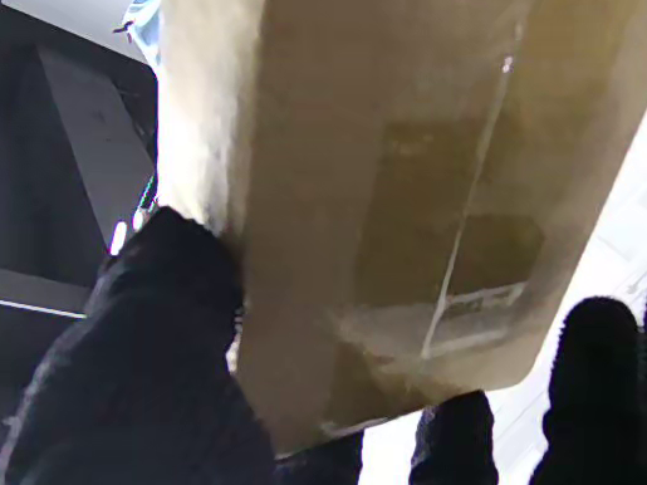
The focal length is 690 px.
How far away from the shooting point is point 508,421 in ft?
2.111

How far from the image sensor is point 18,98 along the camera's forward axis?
4.212 m

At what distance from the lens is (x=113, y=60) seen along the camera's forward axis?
171.43 inches

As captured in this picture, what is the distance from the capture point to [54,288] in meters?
3.164
